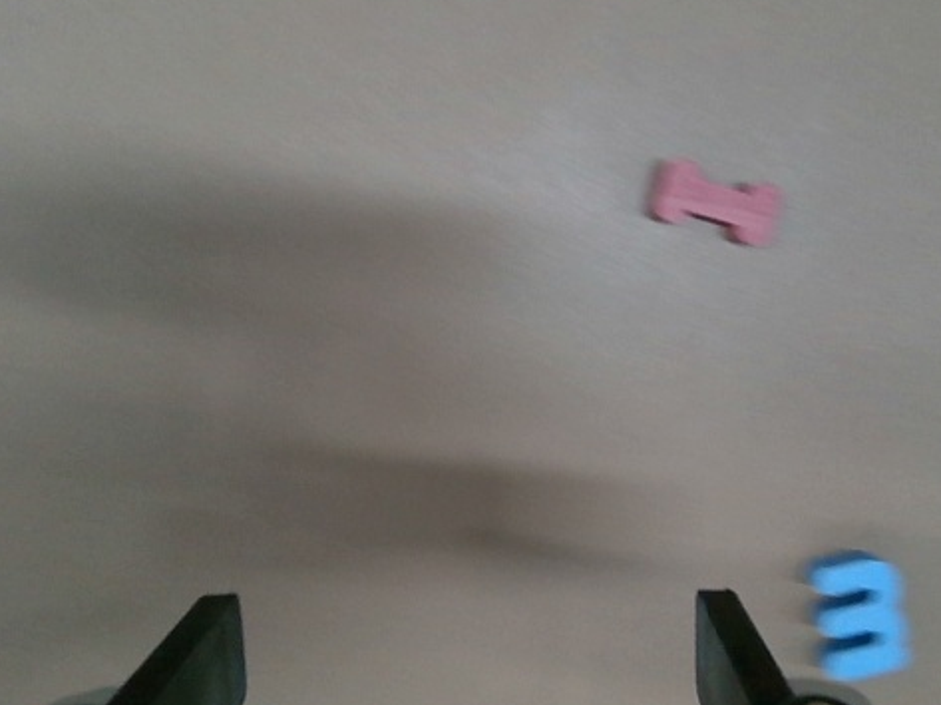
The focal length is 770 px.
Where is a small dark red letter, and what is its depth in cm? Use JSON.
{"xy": [717, 204], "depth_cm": 20.7}
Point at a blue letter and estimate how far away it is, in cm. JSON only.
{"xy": [862, 612], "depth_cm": 22.6}
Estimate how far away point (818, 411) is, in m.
0.224
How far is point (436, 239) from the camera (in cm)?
20.8
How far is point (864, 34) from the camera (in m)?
0.212
